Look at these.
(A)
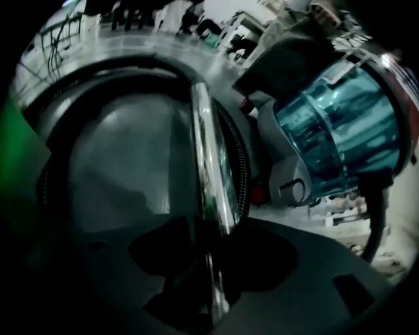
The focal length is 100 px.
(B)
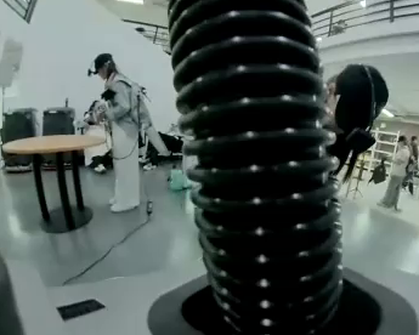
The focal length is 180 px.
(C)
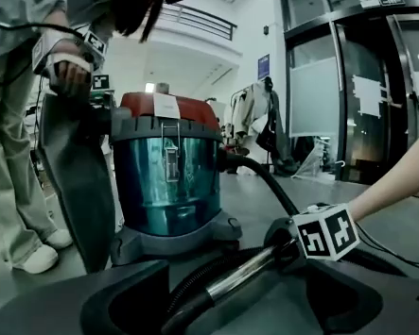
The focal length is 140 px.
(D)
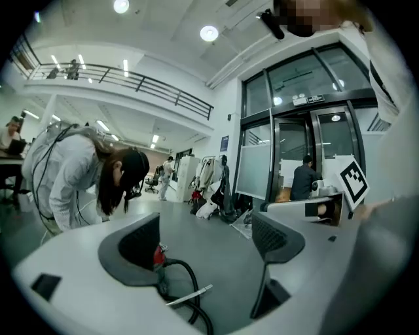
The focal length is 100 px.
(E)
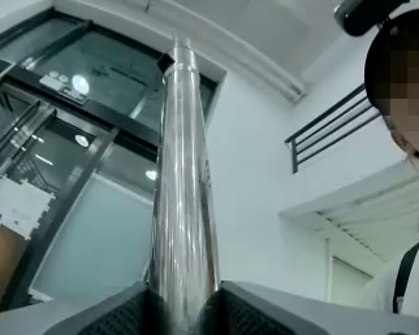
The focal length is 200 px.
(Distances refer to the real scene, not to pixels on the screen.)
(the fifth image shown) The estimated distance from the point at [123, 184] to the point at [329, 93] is 309.8 cm.
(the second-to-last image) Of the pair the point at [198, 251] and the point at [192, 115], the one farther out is the point at [192, 115].
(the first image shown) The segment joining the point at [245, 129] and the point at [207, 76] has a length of 28.9 cm.
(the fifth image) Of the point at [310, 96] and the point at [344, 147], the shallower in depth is the point at [344, 147].
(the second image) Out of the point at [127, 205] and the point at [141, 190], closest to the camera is the point at [127, 205].
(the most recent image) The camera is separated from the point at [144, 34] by 293.4 cm.
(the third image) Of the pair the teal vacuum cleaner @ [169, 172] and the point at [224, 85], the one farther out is the point at [224, 85].
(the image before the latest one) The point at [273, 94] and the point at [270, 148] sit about 156.3 cm from each other.
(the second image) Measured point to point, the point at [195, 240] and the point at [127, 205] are 93.1 cm apart.
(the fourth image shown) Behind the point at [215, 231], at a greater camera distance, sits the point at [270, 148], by 39.1 cm.
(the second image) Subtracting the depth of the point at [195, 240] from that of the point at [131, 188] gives 47.8 cm.
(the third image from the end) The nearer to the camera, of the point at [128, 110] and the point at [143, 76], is the point at [128, 110].
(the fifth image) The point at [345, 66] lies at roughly 270.6 cm from the camera.
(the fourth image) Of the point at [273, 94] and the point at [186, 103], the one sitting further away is the point at [186, 103].
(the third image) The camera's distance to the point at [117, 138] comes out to 30.4 cm.
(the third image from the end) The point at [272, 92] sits 198.2 cm from the camera.
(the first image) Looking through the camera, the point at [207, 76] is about 32.5 cm away.
